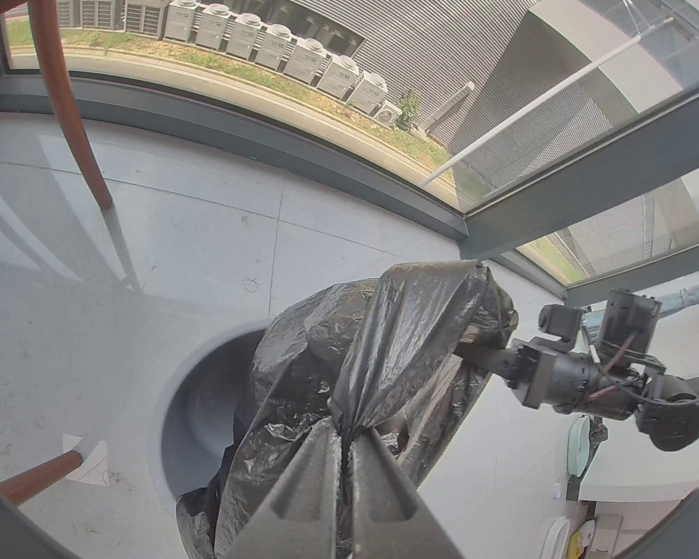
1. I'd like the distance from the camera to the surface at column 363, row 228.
About 26.0 inches from the camera.
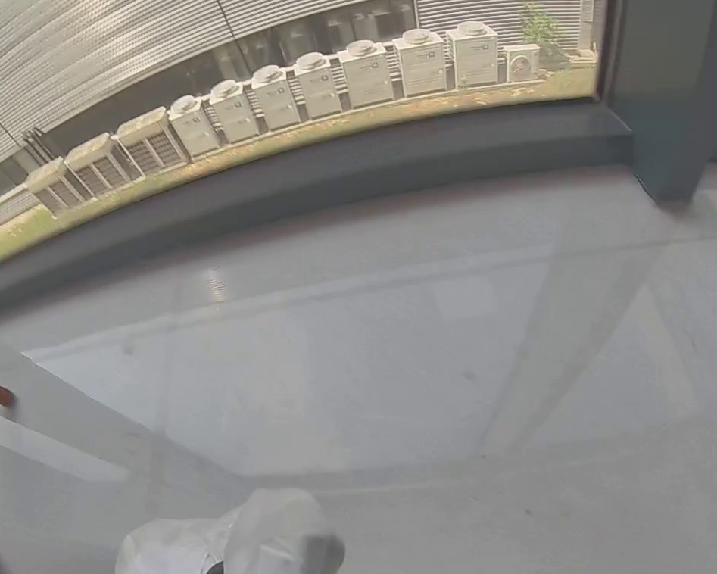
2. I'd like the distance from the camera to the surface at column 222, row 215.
About 20.9 inches from the camera.
